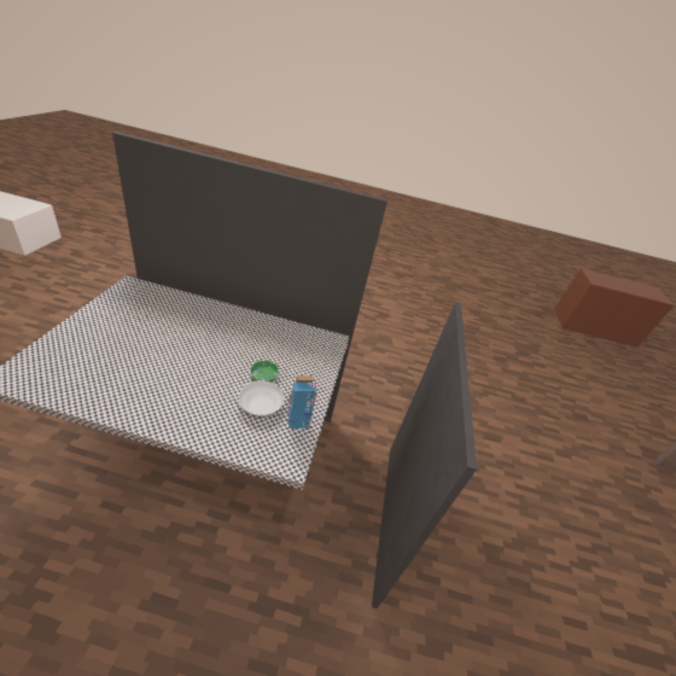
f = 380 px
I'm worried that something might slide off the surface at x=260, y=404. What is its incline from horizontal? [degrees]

1°

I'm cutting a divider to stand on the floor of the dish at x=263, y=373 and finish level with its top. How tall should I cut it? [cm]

2.0 cm

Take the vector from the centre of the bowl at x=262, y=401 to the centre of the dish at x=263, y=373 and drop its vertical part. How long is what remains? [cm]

12.3 cm

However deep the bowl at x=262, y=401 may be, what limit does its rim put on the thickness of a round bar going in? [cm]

12.8 cm

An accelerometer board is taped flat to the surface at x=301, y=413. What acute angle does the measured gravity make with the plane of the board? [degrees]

0°

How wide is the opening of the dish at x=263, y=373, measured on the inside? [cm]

8.6 cm

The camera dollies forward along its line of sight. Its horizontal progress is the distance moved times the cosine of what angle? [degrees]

38°

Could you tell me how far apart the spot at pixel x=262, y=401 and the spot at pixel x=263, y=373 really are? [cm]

11.5 cm

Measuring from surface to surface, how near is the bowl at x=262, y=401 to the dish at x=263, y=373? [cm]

1.5 cm

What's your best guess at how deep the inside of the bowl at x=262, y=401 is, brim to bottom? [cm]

3.2 cm

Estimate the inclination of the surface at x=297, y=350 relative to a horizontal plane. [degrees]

0°

